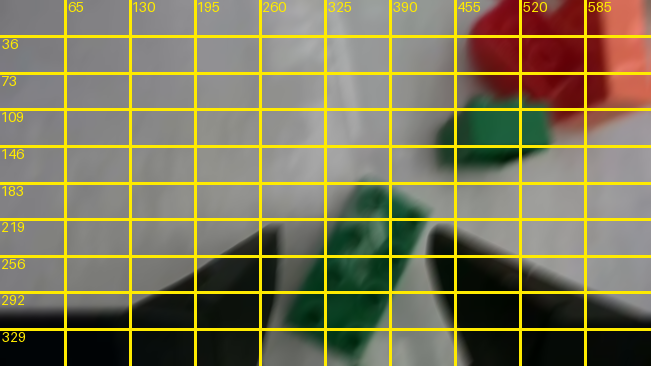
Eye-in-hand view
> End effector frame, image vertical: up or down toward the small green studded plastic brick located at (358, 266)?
Down.
